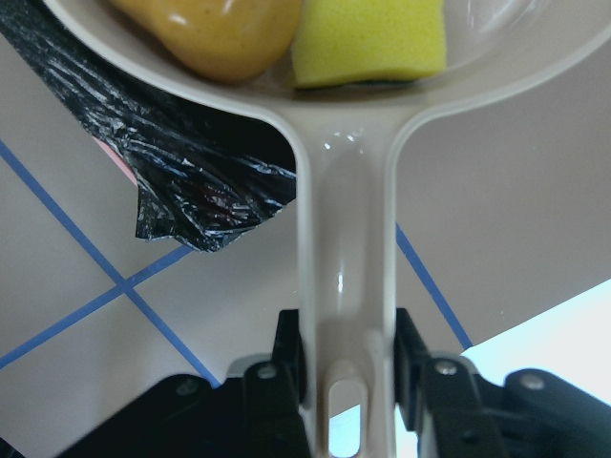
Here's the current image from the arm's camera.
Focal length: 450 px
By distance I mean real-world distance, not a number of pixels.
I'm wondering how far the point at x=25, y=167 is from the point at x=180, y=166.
It comes to 18.8 centimeters.

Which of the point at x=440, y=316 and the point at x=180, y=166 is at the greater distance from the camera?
Looks like the point at x=440, y=316.

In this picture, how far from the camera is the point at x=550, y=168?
It's roughly 37.7 centimeters from the lens.

